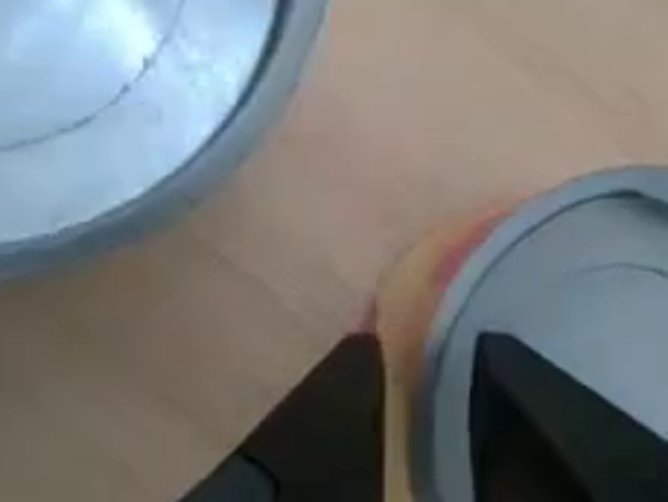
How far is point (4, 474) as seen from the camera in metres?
0.129

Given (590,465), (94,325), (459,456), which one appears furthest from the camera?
(94,325)

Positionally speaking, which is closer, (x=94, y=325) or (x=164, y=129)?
(x=164, y=129)

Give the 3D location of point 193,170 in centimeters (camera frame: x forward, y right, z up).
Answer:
(8.2, -1.2, 0.7)

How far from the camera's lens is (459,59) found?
144 millimetres

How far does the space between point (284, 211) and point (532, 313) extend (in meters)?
0.040

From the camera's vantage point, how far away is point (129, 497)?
13.3cm

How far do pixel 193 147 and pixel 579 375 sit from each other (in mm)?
61

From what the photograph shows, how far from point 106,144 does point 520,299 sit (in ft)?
0.188

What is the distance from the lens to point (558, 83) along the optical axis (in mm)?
148

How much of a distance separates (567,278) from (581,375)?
1.2cm

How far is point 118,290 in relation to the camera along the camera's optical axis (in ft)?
0.436

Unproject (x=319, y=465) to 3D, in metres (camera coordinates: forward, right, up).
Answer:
(0.074, -0.001, -0.016)

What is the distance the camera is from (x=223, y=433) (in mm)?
135

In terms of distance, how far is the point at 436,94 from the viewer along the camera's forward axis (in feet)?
0.470

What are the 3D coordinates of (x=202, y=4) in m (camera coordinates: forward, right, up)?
(0.082, -0.011, 0.022)

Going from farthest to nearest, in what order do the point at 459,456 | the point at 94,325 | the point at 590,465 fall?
the point at 94,325 > the point at 459,456 > the point at 590,465

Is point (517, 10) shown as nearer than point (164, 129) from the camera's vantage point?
No

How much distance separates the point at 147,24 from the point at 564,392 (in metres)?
0.050

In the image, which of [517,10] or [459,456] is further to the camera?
[517,10]

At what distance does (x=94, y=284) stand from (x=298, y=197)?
31mm

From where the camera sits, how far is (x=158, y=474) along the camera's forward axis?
13.3 centimetres

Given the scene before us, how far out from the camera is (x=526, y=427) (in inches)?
3.26
